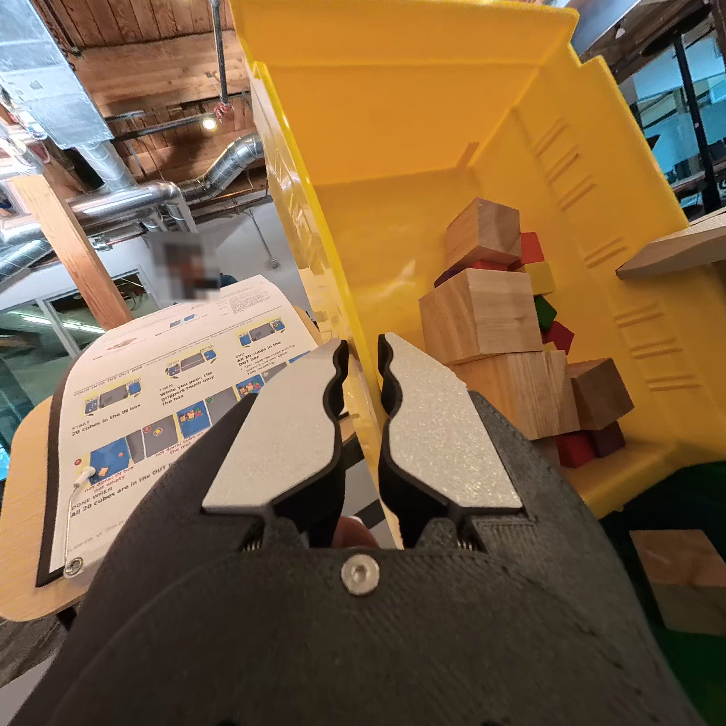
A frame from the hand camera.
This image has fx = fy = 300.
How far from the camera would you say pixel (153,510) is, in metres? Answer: Around 0.062 metres.
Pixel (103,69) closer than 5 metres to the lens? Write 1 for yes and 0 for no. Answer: 1
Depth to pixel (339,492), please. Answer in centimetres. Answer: I'd estimate 7.6 centimetres.
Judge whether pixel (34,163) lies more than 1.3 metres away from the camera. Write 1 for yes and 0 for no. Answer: 1
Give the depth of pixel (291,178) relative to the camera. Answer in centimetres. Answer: Somewhere near 13.9 centimetres.
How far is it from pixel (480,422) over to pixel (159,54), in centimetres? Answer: 364.7 centimetres
